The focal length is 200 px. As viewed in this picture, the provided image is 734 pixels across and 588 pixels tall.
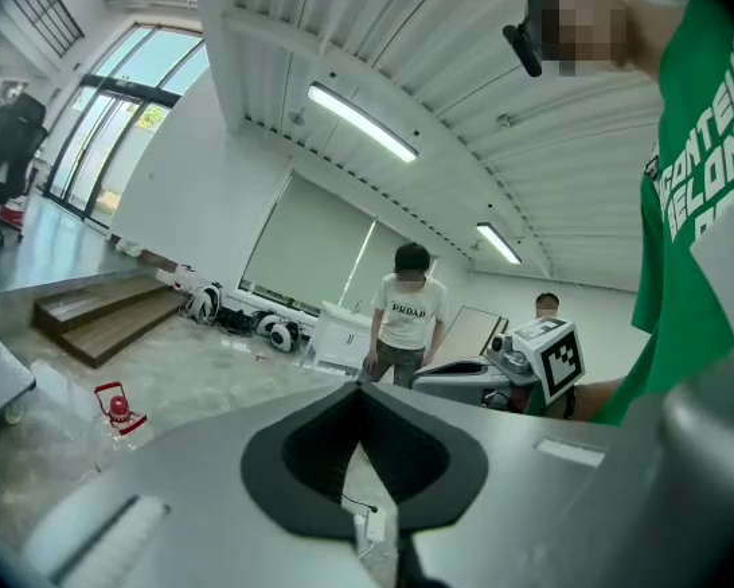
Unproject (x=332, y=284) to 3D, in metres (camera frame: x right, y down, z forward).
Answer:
(-0.627, -0.172, 3.679)

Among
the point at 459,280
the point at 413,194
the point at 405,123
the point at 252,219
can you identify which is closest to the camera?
the point at 405,123

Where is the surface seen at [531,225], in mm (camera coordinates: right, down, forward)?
(2353, -948, 2383)

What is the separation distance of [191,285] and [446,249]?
498.2cm

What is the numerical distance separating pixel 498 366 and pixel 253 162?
3.663 meters

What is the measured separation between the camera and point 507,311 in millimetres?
3771

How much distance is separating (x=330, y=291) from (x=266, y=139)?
2.777 metres

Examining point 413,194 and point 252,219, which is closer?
point 252,219

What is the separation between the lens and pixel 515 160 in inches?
60.54

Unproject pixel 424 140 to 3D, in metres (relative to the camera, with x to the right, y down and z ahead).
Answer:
(0.631, -1.633, 1.826)

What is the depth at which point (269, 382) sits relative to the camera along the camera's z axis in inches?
67.86

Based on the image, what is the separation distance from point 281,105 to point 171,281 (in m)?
2.803

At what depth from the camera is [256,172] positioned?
2587 mm

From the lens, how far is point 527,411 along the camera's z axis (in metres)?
0.167

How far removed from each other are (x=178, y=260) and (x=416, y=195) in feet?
12.669

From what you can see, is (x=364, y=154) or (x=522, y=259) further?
(x=522, y=259)

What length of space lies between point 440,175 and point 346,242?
1.959 metres

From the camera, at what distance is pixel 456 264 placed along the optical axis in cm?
477.7

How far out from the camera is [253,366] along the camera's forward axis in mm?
1833

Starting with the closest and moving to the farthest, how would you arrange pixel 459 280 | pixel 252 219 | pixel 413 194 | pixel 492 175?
pixel 492 175 → pixel 252 219 → pixel 413 194 → pixel 459 280

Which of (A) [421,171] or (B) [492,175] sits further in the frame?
(A) [421,171]

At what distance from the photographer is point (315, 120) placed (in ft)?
6.625

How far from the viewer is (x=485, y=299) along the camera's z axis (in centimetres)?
429.4
